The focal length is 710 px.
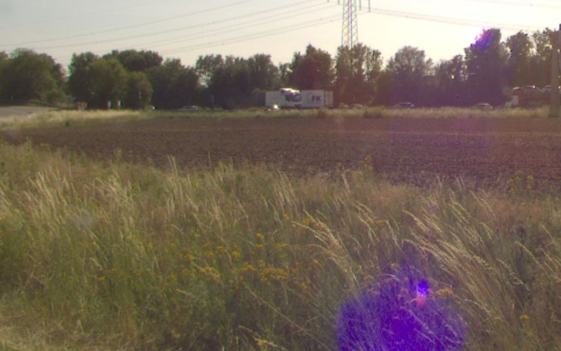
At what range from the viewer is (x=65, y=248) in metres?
7.71

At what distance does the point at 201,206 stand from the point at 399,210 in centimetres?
198

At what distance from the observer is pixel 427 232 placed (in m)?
6.50

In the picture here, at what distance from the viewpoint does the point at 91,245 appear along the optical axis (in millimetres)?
7631

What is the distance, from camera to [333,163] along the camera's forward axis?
1496 cm

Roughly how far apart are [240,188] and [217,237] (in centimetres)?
225

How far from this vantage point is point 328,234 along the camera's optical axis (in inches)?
274

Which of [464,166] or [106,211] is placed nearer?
[106,211]

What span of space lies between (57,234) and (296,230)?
7.20ft

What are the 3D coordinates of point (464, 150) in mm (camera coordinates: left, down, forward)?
(-4507, -546, 17171)

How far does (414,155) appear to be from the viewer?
53.1ft

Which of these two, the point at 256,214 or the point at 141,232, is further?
the point at 256,214

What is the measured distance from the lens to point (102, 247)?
300 inches

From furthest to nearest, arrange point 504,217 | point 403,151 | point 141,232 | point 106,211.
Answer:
point 403,151 → point 106,211 → point 141,232 → point 504,217

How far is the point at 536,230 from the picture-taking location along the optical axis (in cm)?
613

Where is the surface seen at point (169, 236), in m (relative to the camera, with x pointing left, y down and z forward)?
(1.10, 0.60, 7.97)

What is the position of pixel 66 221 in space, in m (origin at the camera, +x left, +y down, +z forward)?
(2.08, 0.42, 7.95)

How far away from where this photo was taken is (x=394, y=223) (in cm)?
699

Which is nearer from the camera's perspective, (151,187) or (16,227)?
(16,227)

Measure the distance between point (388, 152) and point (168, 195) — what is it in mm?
9140

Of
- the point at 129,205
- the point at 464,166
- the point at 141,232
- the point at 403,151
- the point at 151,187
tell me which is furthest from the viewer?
the point at 403,151

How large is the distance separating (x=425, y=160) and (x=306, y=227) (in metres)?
8.79

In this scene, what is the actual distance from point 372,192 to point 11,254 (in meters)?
3.75
